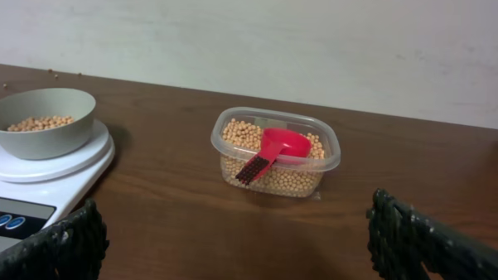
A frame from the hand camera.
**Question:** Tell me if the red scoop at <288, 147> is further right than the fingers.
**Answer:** Yes

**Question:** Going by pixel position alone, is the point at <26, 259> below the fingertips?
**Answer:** Yes

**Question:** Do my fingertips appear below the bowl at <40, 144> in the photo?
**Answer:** Yes

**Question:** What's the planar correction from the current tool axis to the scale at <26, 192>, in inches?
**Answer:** 8.8 to the left; 4.4 down

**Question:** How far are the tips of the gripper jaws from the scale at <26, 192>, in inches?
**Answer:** 11.8

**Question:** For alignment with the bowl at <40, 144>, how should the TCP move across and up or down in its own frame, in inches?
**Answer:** 8.2 to the left; 2.5 down

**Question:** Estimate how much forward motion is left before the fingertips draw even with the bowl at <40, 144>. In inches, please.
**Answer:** 7.3

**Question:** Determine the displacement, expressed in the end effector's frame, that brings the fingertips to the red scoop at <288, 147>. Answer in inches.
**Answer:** 2.7 to the right; 3.2 down; 8.3 forward

